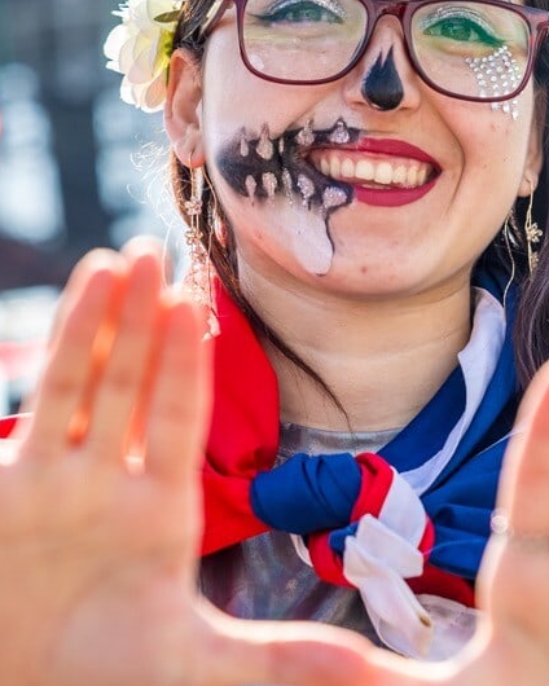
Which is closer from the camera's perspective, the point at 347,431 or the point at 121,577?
the point at 121,577

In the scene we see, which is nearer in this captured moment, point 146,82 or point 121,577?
point 121,577

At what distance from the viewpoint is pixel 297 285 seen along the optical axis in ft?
7.56

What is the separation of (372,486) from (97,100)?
1270 centimetres

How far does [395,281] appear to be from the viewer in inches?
86.0

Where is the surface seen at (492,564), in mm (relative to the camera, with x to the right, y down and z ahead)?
(166, 168, 1311)

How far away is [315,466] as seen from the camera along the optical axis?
6.83 ft

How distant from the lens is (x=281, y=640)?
1.30 m

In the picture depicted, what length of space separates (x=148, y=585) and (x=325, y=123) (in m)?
1.01

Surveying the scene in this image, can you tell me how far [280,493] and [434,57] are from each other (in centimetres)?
60

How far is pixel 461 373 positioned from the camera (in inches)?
89.8

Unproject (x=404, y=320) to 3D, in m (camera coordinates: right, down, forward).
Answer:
(0.17, -0.03, 2.29)

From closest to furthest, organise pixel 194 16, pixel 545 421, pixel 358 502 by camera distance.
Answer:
pixel 545 421, pixel 358 502, pixel 194 16

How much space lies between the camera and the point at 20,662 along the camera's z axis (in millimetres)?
1357

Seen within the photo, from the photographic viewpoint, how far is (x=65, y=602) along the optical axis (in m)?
1.34

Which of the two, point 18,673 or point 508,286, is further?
point 508,286

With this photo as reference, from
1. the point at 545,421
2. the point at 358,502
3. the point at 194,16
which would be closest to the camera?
the point at 545,421

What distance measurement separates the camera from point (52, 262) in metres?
14.1

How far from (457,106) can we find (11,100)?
13.0 meters

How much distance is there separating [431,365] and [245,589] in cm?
40

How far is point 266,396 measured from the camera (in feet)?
7.37

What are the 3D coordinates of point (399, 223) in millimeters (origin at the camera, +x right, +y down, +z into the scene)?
(159, -153, 2186)

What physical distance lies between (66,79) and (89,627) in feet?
44.8
